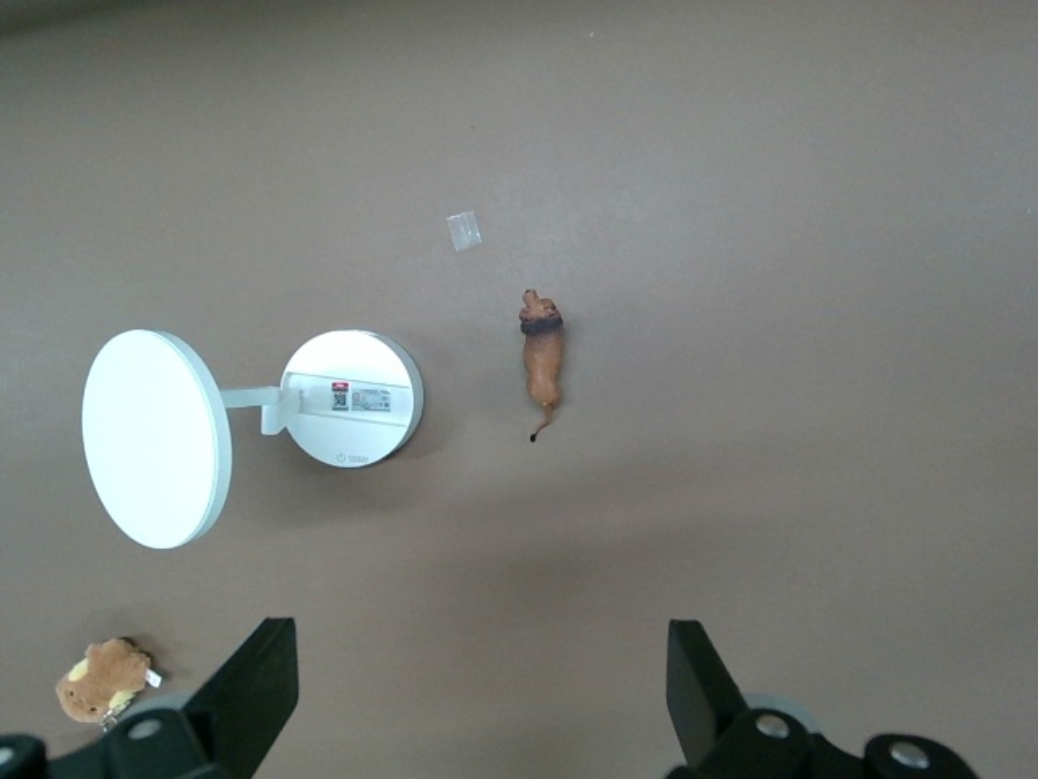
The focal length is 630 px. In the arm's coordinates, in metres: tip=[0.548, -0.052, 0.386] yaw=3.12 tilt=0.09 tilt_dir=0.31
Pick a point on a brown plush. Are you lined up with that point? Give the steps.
Brown plush: at (539, 317)
Going straight down, the gripper lands at: (549, 414)
Gap right in the picture ≈ -0.003 m
Gap up in the picture ≈ 0.085 m
Picture right, in the arm's axes = (cos(yaw), sin(yaw)) = (cos(3.12), sin(3.12)) = (-1.000, 0.022)
Picture up, in the arm's axes = (-sin(yaw), cos(yaw)) = (-0.022, -1.000)
Move = gap right × picture right + gap up × picture up = -0.003 × (-1.000, 0.022) + 0.085 × (-0.022, -1.000) = (0.001, -0.085) m
Goal = tip + move = (0.548, -0.052) + (0.001, -0.085) = (0.549, -0.137) m
Distance to move = √(0.001² + (-0.085)²) = 0.085 m
Lined up (within 0.02 m)? 0.085 ≥ 0.02, so no
